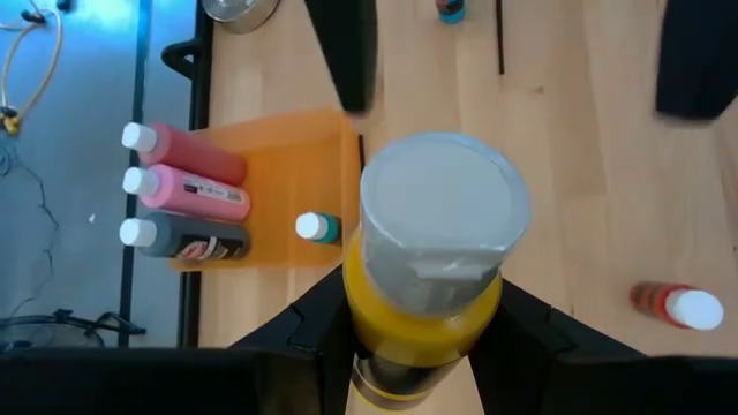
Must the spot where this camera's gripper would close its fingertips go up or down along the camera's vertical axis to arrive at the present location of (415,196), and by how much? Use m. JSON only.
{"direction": "up", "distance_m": 0.021}

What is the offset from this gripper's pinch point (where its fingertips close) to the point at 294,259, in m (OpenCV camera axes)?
(-0.112, 0.045, 0.382)

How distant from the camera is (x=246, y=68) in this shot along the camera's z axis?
57.0cm

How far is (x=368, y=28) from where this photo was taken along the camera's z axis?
0.208ft

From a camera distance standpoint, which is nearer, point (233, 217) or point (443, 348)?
point (443, 348)

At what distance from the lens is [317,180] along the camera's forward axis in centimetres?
49.7

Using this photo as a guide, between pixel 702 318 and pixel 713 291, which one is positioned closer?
pixel 702 318

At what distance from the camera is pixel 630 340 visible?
354 millimetres

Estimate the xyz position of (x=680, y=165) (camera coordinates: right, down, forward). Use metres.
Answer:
(0.301, -0.045, 0.361)

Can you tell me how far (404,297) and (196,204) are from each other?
0.43 metres

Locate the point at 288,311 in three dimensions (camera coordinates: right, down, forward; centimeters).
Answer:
(-1.6, 1.9, 7.2)

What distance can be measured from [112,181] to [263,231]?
1763mm

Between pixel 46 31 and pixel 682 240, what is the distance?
3.13 meters

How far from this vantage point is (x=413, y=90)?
0.47 meters

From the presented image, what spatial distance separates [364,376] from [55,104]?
2755 mm

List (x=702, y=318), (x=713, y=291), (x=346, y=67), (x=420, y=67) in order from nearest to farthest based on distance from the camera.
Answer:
1. (x=346, y=67)
2. (x=702, y=318)
3. (x=713, y=291)
4. (x=420, y=67)

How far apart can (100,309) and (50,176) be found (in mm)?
854

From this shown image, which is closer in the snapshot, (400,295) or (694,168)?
(400,295)

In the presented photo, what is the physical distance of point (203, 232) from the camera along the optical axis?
438mm

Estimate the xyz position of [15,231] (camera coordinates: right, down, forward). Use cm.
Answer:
(-198.3, 11.0, 205.4)

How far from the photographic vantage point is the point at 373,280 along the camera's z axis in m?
0.07

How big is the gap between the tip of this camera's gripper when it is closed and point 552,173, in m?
0.35

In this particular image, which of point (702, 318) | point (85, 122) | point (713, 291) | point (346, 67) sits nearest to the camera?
point (346, 67)

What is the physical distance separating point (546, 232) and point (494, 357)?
35.3 centimetres

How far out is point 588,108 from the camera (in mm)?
396

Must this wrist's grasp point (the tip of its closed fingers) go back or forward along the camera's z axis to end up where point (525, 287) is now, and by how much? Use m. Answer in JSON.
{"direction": "forward", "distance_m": 0.283}

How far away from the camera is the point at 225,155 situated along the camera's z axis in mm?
506
